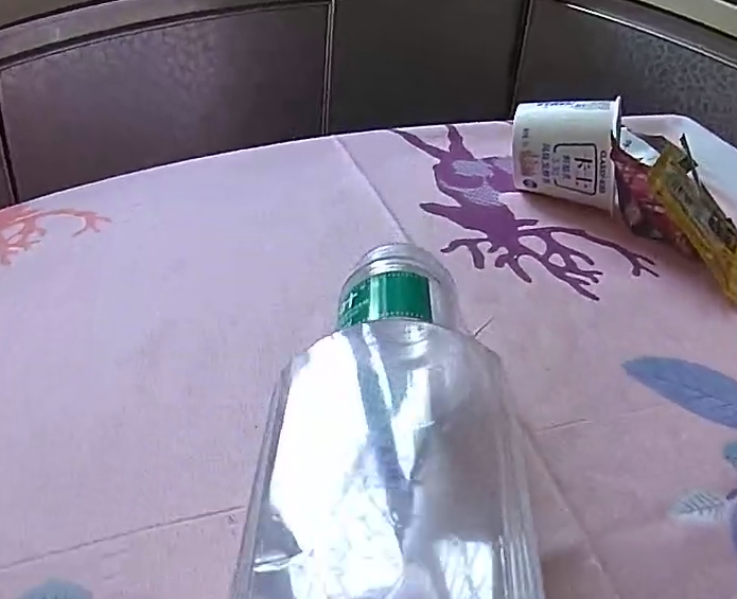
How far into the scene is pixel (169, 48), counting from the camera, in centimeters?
61.2cm
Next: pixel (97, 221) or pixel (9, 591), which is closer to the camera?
Pixel (9, 591)
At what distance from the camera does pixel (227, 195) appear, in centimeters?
36.2cm
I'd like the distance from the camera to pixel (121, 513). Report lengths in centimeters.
18.4cm
